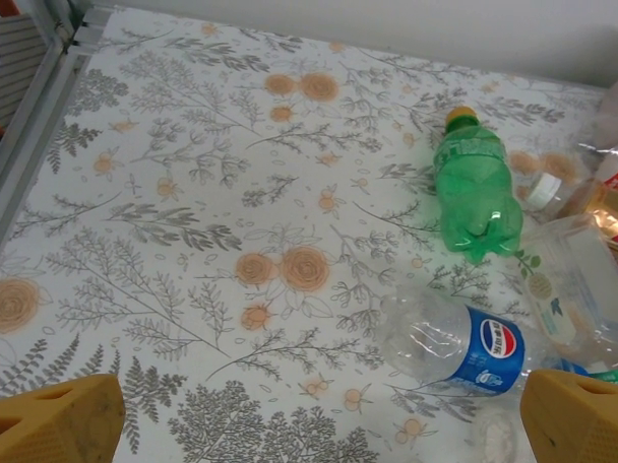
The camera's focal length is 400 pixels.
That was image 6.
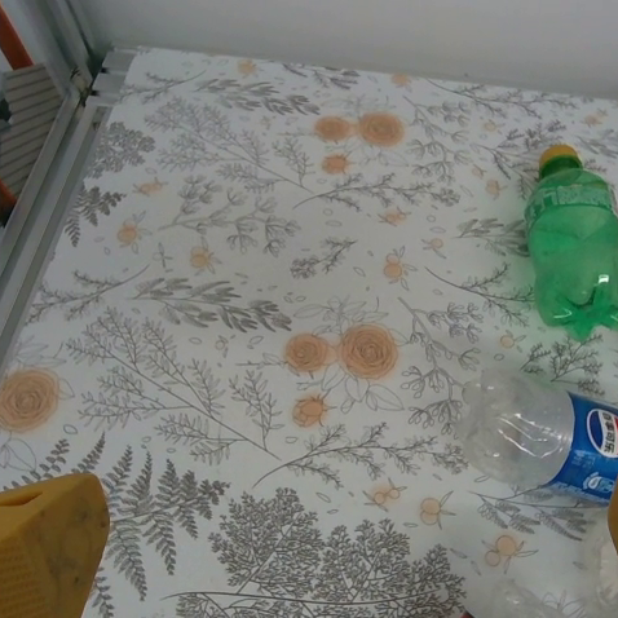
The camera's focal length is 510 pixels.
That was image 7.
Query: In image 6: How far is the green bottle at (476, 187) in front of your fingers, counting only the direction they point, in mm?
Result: 235
